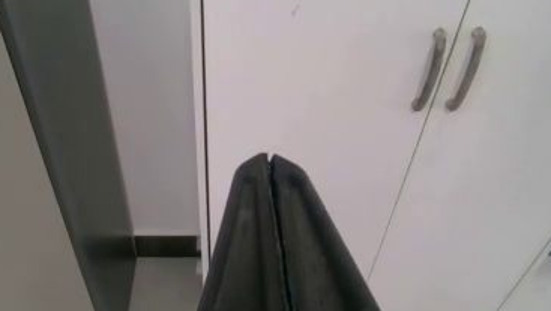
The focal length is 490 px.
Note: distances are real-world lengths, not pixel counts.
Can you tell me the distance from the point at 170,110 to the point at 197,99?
355 mm

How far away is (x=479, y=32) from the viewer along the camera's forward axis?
47.5 cm

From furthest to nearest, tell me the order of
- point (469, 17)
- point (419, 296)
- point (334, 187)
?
point (419, 296)
point (334, 187)
point (469, 17)

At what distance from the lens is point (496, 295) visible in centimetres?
79.7

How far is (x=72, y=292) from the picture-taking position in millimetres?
704

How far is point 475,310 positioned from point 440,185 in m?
0.33

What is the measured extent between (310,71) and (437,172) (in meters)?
0.22

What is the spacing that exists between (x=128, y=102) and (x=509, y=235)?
608 millimetres

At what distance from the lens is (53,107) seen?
529 mm

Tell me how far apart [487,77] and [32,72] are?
1.464 ft

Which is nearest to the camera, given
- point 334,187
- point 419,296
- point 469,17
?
point 469,17

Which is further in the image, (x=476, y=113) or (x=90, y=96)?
(x=90, y=96)

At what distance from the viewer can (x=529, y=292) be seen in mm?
1086

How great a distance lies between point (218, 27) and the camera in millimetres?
446

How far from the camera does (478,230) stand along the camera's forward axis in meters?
0.68

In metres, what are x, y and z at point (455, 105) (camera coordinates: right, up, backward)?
(0.180, 0.049, -0.527)

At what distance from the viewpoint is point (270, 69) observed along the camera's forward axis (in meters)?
0.48

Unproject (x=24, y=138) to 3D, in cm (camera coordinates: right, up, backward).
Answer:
(-26.7, 1.8, -50.2)

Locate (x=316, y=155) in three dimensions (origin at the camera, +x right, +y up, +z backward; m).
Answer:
(0.043, -0.001, -0.564)

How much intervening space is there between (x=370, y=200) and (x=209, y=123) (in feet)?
0.76

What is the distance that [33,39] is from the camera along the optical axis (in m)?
0.47

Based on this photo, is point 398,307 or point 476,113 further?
point 398,307

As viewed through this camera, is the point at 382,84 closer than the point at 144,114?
Yes
